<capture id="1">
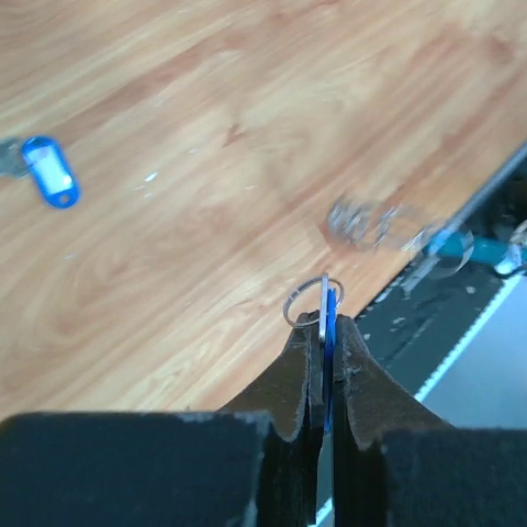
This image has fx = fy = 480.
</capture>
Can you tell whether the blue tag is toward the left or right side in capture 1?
Left.

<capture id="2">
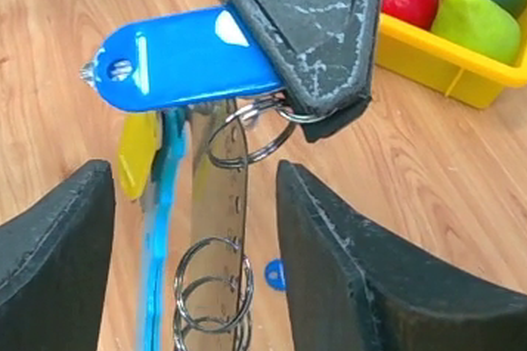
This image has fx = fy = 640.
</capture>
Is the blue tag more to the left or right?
Left.

